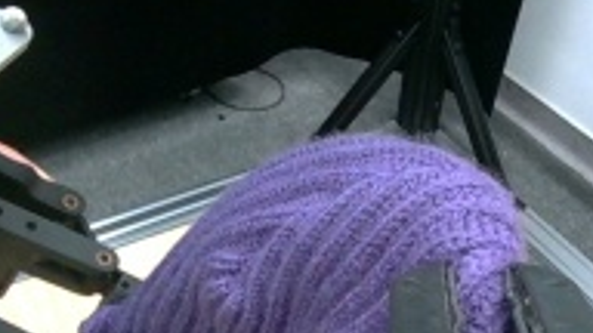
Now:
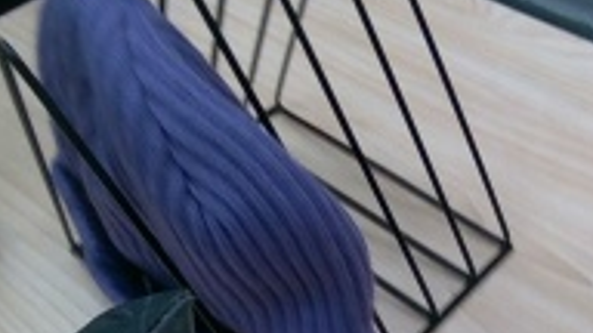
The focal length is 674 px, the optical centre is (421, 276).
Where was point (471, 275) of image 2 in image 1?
out of view
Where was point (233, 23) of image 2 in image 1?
hidden
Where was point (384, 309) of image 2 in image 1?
out of view
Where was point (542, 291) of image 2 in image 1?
out of view
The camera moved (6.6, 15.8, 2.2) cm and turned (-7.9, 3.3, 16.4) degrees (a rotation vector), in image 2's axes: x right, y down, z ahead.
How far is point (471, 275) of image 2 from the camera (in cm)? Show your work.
In image 1: out of view, so can't triangulate
Depth ≈ 35.7 cm
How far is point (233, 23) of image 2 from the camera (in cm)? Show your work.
In image 1: hidden, so can't triangulate
Depth ≈ 50.4 cm
